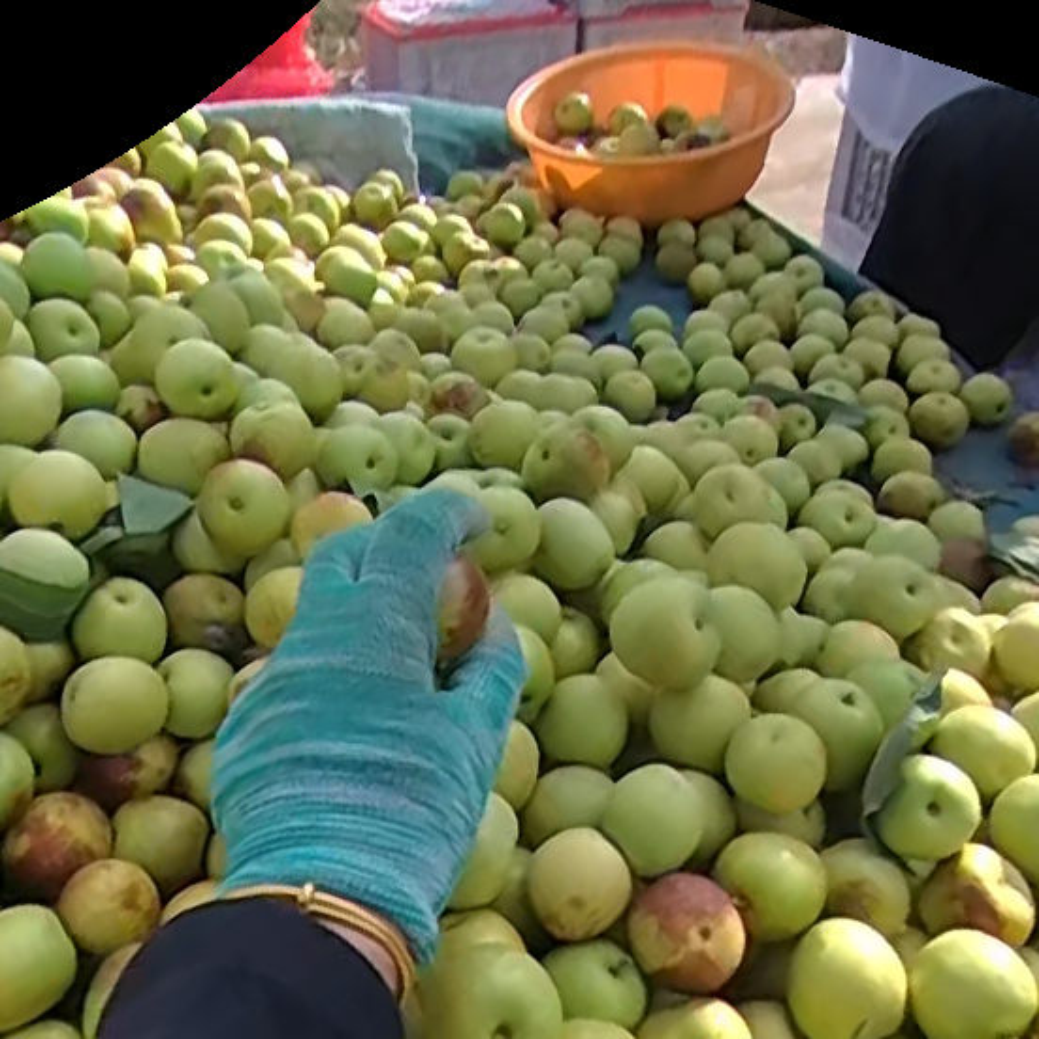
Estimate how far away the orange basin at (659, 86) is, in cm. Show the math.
Endpoints: (506, 111), (792, 111)
Real size ≈ 28.1 cm
Size in the image = 792 - 506 = 286 px
Focal length ≈ 1080 px
Depth = focal length × real size / size in the image = 1080 × 28.1 / 286 = 106.1 cm
